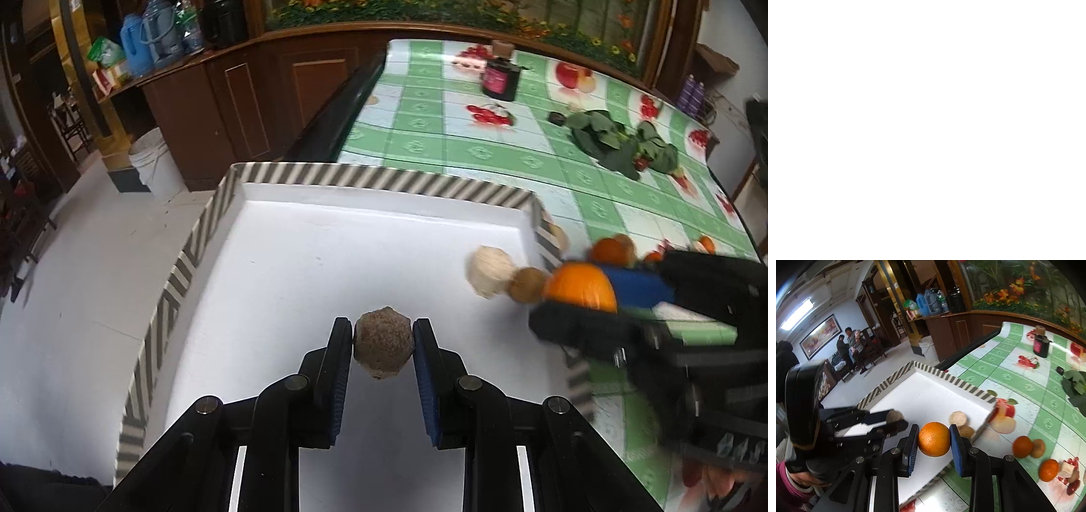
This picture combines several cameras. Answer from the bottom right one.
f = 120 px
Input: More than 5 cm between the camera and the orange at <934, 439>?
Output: Yep
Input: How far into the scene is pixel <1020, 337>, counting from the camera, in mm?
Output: 323 mm
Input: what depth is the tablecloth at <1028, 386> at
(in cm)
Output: 19.2 cm
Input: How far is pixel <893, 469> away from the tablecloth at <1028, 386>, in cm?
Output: 27.1 cm
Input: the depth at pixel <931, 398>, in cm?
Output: 24.0 cm
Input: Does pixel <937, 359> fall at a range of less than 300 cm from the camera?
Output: Yep
